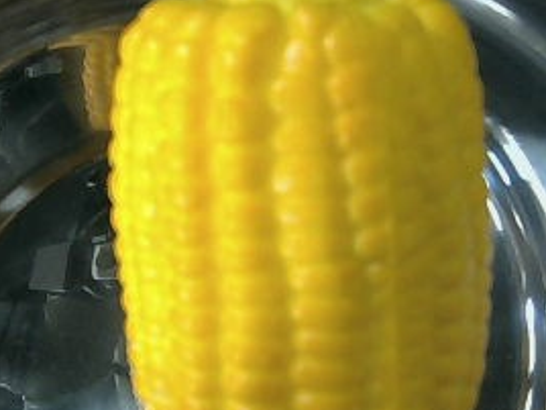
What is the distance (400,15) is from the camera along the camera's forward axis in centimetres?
12.2

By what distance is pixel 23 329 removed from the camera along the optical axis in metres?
0.251

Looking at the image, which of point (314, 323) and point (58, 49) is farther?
point (58, 49)

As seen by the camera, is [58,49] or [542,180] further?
[542,180]

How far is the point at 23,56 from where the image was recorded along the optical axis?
7.87 inches

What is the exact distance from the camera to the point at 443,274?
127mm

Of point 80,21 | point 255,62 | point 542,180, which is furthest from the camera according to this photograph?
point 542,180

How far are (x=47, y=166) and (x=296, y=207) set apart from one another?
0.135 metres

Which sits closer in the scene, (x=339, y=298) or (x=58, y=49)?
(x=339, y=298)

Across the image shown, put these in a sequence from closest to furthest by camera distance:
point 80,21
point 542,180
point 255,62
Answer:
1. point 255,62
2. point 80,21
3. point 542,180

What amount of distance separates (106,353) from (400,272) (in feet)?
0.498

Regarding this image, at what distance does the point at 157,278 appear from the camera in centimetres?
12.7

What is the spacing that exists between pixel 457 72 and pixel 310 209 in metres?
0.028

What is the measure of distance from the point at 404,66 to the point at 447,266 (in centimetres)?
2.8

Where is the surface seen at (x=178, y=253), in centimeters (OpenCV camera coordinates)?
(-1.2, 0.6, 12.4)

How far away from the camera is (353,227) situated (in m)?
0.119

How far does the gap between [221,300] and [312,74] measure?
0.104ft

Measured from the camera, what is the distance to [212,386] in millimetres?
127

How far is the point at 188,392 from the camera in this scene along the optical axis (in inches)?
5.06

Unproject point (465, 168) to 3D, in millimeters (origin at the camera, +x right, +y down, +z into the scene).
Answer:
(26, -5, 127)

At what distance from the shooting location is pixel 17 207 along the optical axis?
24.2 centimetres

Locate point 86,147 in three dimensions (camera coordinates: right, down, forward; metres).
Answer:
(-0.048, -0.015, 0.240)
